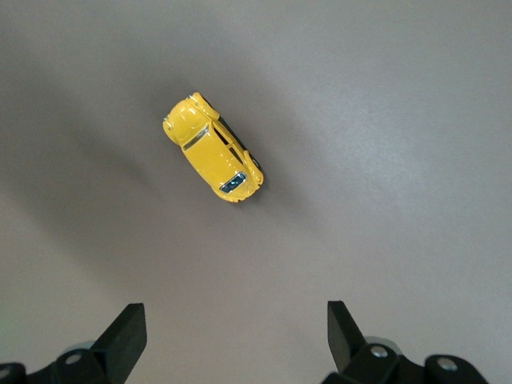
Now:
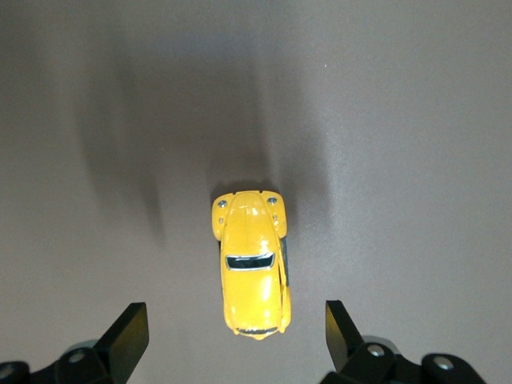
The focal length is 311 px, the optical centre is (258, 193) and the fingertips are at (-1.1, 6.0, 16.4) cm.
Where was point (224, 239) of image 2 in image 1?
[176, 138]
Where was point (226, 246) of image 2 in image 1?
[179, 140]
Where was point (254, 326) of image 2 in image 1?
[228, 177]
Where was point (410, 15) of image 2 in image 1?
out of view
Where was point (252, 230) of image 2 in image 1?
[187, 120]
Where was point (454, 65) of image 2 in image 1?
out of view
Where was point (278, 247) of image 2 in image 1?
[210, 121]
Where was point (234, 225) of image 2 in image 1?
[176, 124]
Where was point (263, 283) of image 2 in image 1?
[210, 145]
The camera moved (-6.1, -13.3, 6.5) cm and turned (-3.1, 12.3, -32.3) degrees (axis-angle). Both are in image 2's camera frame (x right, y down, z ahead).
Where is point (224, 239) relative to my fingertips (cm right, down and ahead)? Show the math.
In image 1: (176, 138)
Lens distortion: small
Corrected for the turn = (176, 138) rotated by (3.1, -12.3, 32.3) degrees = (153, 59)
Disparity in y = 59 − 239 = -180 px
Pixels from centre = 59 − 193 = -134 px
Depth = (focal length × move down − pixels from centre × move ahead) ÷ disparity = (311 × (-13.3) − (-134) × 6.5) ÷ (-180) = (-4136.3 − (-871)) ÷ (-180) = -3265.3 ÷ (-180) = 18.1 cm
Right of the camera = (x − centre x) × depth ÷ focal length = (224 − 258) × 18.1 ÷ 311 = -2.0 cm
Down from the camera = (y − centre y) × depth ÷ focal length = (239 − 193) × 18.1 ÷ 311 = 2.7 cm
Offset = (right, down, depth) − fingertips = (-2.0, 2.7, 18.1) − (-1.1, 6.0, 16.4) = (-0.9, -3.3, 1.7) cm
Between the fingers? no
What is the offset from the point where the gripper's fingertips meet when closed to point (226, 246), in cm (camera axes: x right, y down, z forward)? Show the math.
In image 1: (179, 140)
Lens distortion: small
Corrected for the turn = (179, 140) rotated by (3.1, -12.3, 32.3) degrees = (155, 63)
Disparity in y = 63 − 246 = -183 px
Pixels from centre = 63 − 193 = -130 px
Depth = (focal length × move down − pixels from centre × move ahead) ÷ disparity = (311 × (-13.3) − (-130) × 6.5) ÷ (-183) = (-4136.3 − (-845)) ÷ (-183) = -3291.3 ÷ (-183) = 18.0 cm
Right of the camera = (x − centre x) × depth ÷ focal length = (226 − 258) × 18.0 ÷ 311 = -1.9 cm
Down from the camera = (y − centre y) × depth ÷ focal length = (246 − 193) × 18.0 ÷ 311 = 3.1 cm
Offset = (right, down, depth) − fingertips = (-1.9, 3.1, 18.0) − (-1.1, 6.0, 16.4) = (-0.8, -2.9, 1.6) cm
Between the fingers? no
